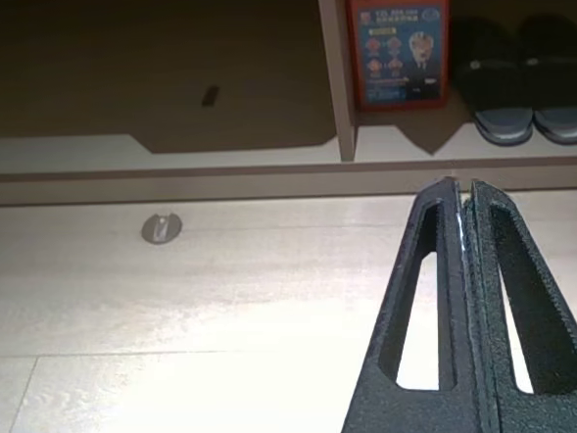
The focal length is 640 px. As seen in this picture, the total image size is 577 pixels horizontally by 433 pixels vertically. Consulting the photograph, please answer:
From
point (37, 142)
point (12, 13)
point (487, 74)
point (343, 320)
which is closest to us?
point (343, 320)

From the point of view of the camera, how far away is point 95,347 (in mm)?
876

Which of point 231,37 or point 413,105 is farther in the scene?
point 231,37

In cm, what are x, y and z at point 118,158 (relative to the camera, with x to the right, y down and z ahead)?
(-24.0, -8.4, 98.4)

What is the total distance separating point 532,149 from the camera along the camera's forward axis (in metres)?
0.865

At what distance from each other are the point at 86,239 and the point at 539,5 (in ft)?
2.715

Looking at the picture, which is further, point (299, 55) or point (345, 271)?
point (299, 55)

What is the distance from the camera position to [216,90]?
1042 mm

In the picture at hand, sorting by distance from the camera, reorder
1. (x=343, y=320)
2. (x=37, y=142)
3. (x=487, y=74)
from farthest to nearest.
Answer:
(x=37, y=142) → (x=487, y=74) → (x=343, y=320)

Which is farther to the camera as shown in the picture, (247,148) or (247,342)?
(247,148)

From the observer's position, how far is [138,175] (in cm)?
97.0

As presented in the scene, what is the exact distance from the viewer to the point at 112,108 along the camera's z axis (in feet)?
3.451

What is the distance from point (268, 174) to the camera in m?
0.942

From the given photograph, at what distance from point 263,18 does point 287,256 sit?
1.521 feet

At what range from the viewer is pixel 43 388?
0.852 m

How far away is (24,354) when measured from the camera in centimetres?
88.9

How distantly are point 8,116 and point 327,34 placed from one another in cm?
58.0

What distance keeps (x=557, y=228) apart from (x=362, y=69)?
36.0 cm

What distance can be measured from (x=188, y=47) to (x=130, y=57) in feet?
0.310

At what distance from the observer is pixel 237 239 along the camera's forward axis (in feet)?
3.096

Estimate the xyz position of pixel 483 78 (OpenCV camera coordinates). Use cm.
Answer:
(29.0, -20.6, 91.9)

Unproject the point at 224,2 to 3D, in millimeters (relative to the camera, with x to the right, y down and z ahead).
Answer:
(-108, -384, 1185)

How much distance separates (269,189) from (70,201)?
0.995ft
